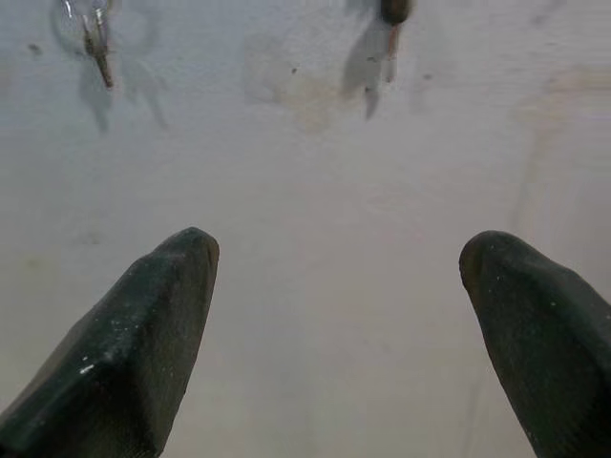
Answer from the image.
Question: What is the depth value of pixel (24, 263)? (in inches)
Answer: 15.6 in from the camera.

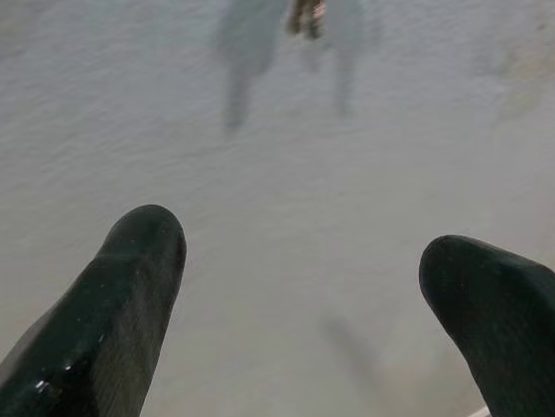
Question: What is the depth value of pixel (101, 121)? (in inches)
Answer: 5.8 in from the camera.

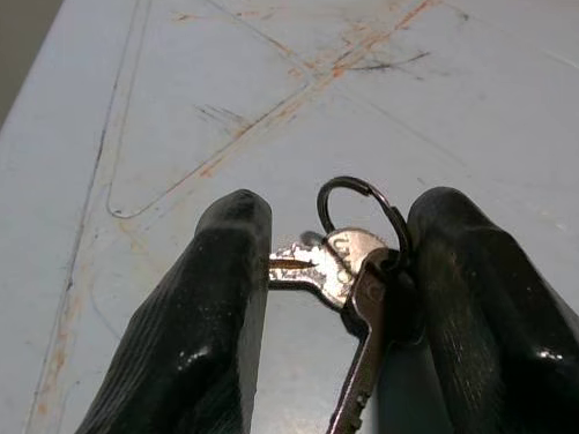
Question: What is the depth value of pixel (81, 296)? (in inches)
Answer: 3.9 in from the camera.

